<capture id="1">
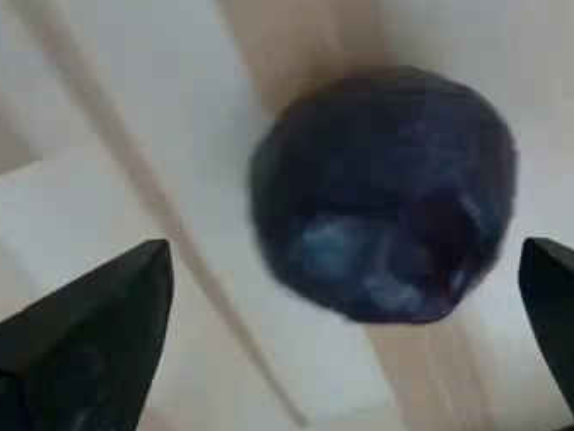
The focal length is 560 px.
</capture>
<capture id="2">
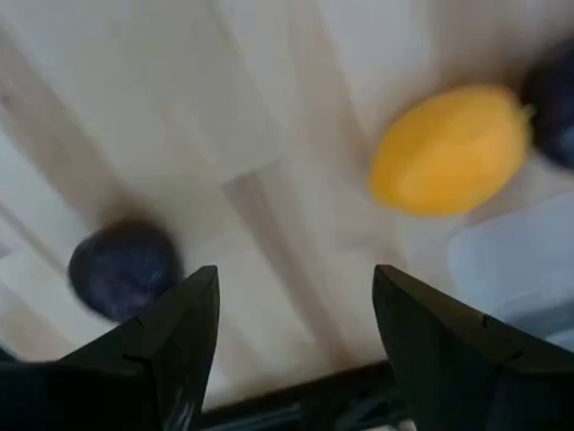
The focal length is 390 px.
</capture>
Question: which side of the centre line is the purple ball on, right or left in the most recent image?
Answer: left

